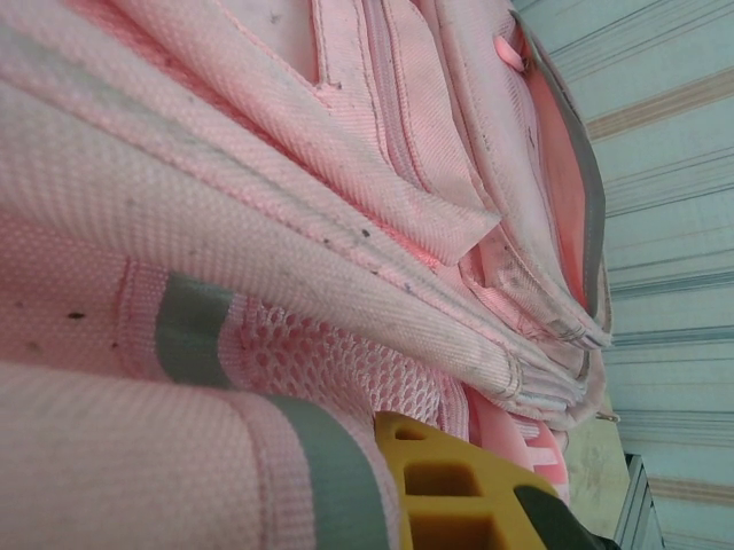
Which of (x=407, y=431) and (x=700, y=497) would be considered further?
(x=700, y=497)

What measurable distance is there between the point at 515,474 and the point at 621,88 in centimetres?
65.7

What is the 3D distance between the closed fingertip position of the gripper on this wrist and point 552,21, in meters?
0.694

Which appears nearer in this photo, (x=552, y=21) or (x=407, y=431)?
(x=407, y=431)

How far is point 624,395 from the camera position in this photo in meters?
0.659

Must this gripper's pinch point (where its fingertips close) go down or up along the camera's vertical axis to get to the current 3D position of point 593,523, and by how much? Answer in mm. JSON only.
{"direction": "down", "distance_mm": 229}

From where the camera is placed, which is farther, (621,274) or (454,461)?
(621,274)

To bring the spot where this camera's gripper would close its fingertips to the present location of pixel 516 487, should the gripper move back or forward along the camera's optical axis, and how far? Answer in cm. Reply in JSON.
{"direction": "back", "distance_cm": 3.0}

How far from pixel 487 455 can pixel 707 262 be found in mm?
640

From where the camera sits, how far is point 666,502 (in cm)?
65.6

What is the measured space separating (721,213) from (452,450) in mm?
636

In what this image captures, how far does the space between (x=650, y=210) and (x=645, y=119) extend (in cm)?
11.6

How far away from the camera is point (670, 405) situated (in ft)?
2.044

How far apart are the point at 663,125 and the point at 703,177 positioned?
0.261 feet

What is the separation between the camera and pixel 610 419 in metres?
0.577

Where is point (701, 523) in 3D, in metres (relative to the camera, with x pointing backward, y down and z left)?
(-0.634, 0.353, -0.481)

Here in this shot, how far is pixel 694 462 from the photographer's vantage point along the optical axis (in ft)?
2.037

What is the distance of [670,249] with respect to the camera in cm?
58.2

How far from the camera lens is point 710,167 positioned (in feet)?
1.763

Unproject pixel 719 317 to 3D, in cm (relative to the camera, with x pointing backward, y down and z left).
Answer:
(-56.5, 5.4, -45.3)

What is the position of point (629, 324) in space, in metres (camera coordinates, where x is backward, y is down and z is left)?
(-0.633, 0.071, -0.378)

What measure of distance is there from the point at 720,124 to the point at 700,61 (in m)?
0.078

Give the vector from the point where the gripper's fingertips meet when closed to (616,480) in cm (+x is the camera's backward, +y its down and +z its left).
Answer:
(-46.0, 22.1, -31.3)

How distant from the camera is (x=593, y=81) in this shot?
596 mm

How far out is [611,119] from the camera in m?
0.592
